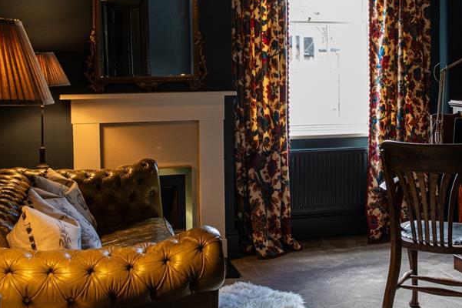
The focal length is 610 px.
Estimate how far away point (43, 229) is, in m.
2.229
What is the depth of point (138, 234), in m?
3.156
